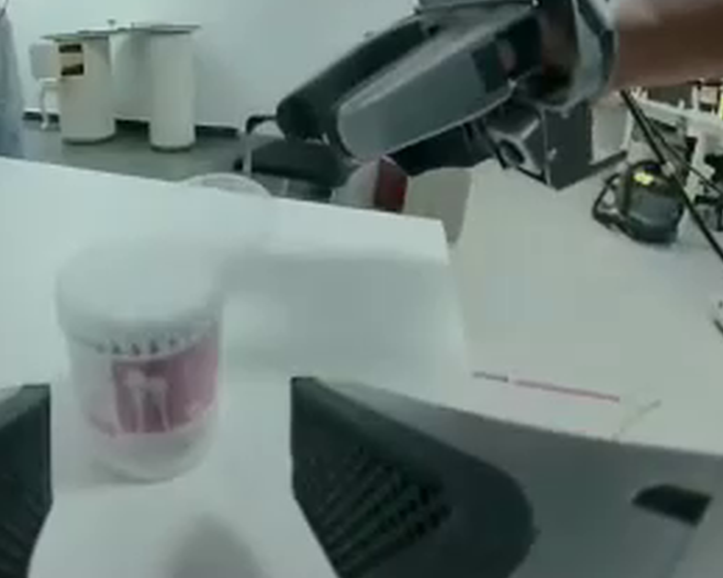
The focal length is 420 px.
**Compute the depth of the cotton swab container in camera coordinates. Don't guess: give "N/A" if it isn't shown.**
Close to 10.9 cm.

